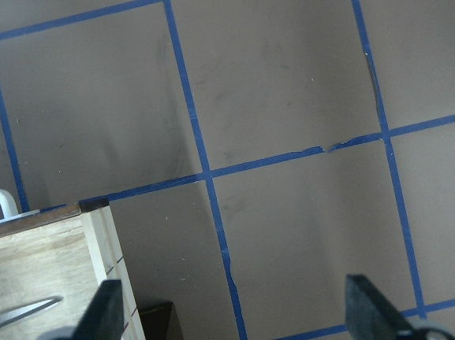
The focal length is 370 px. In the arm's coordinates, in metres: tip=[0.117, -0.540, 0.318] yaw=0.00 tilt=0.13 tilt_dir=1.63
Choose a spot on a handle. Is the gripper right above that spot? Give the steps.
Handle: pixel (1, 196)
Where the gripper would land: (218, 203)
Error right in the image ~ -0.199 m
Error up in the image ~ 0.026 m
Image right, in the arm's axes = (cos(yaw), sin(yaw)) = (cos(0.00), sin(0.00)) = (1.000, 0.000)
Image up, in the arm's axes = (-sin(yaw), cos(yaw)) = (0.000, 1.000)
Move = error right * image right + error up * image up = -0.199 * (1.000, 0.000) + 0.026 * (0.000, 1.000) = (-0.199, 0.026) m
New position = tip + move = (0.117, -0.540) + (-0.199, 0.026) = (-0.082, -0.514) m
Distance to move = sqrt((-0.199)**2 + 0.026**2) = 0.201 m
Lined up (within 0.02 m)? 0.201 >= 0.02, so no
